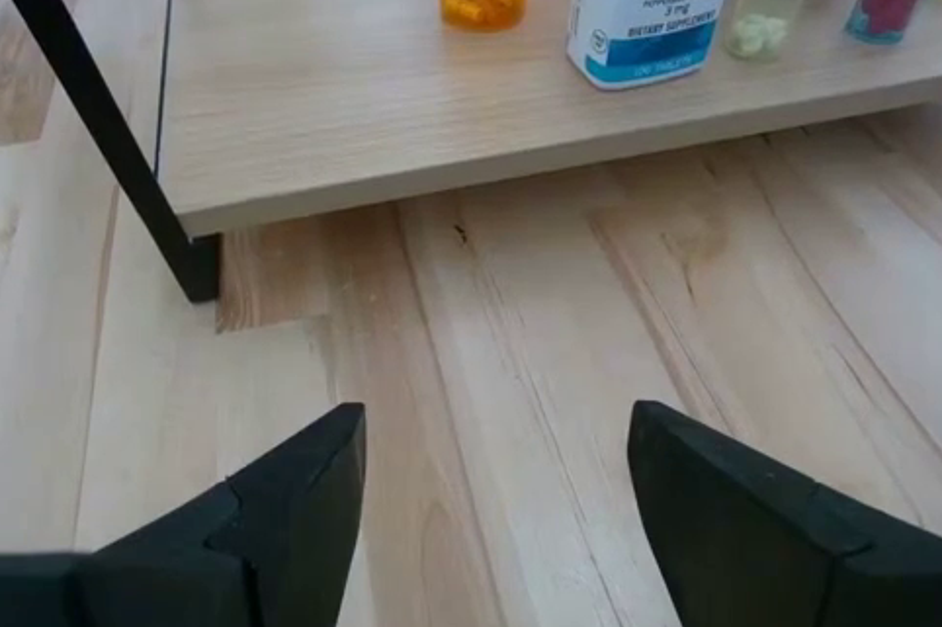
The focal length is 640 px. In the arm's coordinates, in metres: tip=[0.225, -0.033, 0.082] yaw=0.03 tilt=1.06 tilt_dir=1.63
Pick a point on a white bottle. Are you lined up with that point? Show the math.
White bottle: at (643, 6)
Where the gripper would land, going straight down: (505, 599)
Error right in the picture ≈ 0.055 m
Error up in the picture ≈ 0.164 m
Picture right, in the arm's axes = (cos(yaw), sin(yaw)) = (cos(0.03), sin(0.03)) = (1.000, 0.030)
Picture up, in the arm's axes = (-sin(yaw), cos(yaw)) = (-0.030, 1.000)
Move = error right × picture right + error up × picture up = 0.055 × (1.000, 0.030) + 0.164 × (-0.030, 1.000) = (0.050, 0.166) m
Goal = tip + move = (0.225, -0.033) + (0.050, 0.166) = (0.275, 0.133) m
Length of the move = √(0.050² + 0.166²) = 0.173 m
Lined up (within 0.02 m)? 0.173 ≥ 0.02, so no
